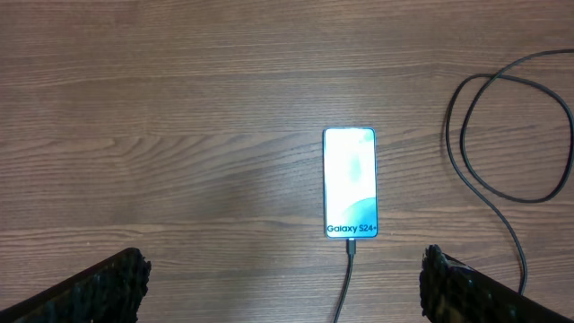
The depth of the point at (281, 91) is 43.2 centimeters.
The distance of the point at (247, 31) from the point at (65, 104) is about 28.6 centimeters.
The range from the camera to the point at (494, 159) is 43.9 centimeters.
The distance from the camera to the point at (247, 31) is 43.8 centimeters.
The distance from the camera to the point at (65, 104) is 41.7 centimeters.
The camera sees the point at (318, 32) at a depth of 44.3 centimeters.
In camera coordinates, the point at (526, 143) has a depth of 44.4 centimeters.
